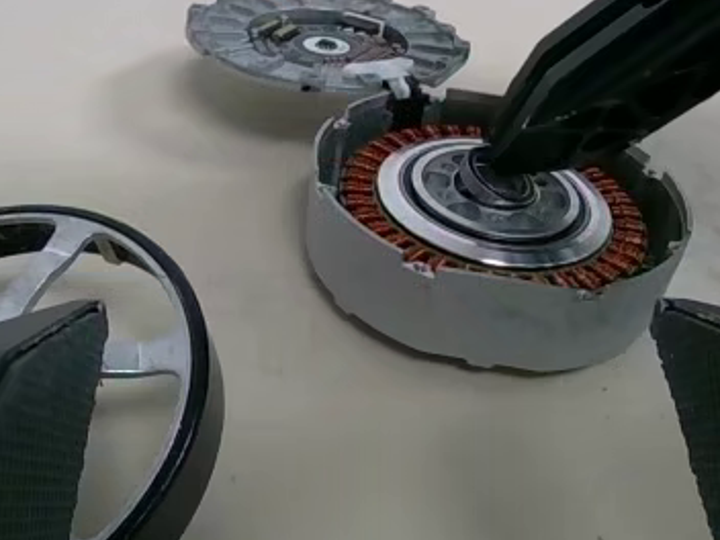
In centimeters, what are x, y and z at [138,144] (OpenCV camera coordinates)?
(-6.8, -3.8, 24.2)

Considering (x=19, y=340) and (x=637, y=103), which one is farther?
(x=637, y=103)

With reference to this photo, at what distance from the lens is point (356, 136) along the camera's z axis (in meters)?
0.22

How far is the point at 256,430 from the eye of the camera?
16.0 cm

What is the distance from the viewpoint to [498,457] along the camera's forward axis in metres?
0.16

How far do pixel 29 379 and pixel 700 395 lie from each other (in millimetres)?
74

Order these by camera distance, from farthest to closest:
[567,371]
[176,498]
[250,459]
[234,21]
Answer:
1. [234,21]
2. [567,371]
3. [250,459]
4. [176,498]

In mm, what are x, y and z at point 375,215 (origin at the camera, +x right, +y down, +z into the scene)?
(3, -13, 189)

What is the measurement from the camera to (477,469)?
15.9cm

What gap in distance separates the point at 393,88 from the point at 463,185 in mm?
43

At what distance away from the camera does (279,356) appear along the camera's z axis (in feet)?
0.58

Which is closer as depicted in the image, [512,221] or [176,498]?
[176,498]

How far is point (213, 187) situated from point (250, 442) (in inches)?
3.71

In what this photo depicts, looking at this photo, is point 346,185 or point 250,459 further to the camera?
point 346,185

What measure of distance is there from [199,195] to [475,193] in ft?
0.26

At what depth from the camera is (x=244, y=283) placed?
0.20 m

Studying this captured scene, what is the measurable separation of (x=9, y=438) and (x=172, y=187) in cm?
16.2

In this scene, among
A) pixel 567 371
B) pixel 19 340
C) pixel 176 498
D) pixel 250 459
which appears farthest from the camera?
pixel 567 371

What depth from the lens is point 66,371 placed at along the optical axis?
8.7 centimetres

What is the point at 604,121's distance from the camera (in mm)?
178

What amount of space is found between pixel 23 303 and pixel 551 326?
0.11 metres

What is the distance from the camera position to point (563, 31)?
18.5 cm

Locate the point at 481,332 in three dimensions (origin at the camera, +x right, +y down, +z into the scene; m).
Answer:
(0.025, 0.013, 0.171)
